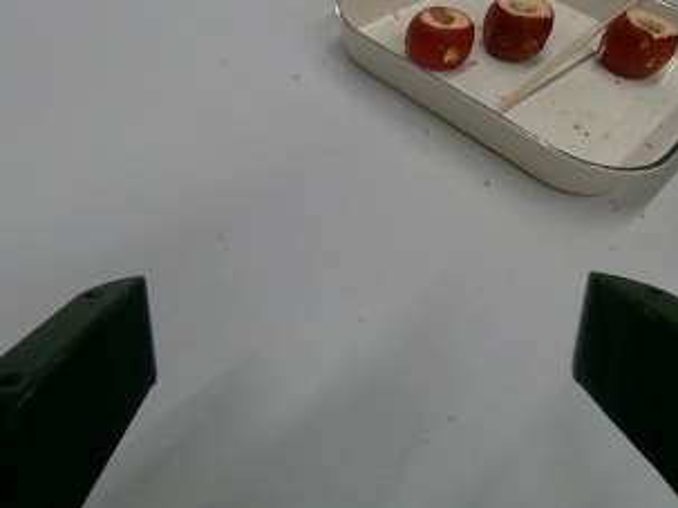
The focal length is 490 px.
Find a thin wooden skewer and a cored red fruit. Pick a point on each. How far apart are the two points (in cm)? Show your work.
Thin wooden skewer: at (515, 95), depth ~ 20.8 cm
Cored red fruit: at (439, 34), depth ~ 20.2 cm
Difference across the image ~ 4.1 cm
Depth difference = 20.8 - 20.2 = 0.6 cm
Straight-line distance = sqrt(difference across the image**2 + depth difference**2) = sqrt(4.1**2 + 0.6**2) = 4.1 cm
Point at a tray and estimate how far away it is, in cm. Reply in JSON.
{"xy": [605, 130], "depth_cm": 19.9}
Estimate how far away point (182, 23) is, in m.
0.23
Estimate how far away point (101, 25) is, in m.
0.22
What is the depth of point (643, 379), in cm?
7.5
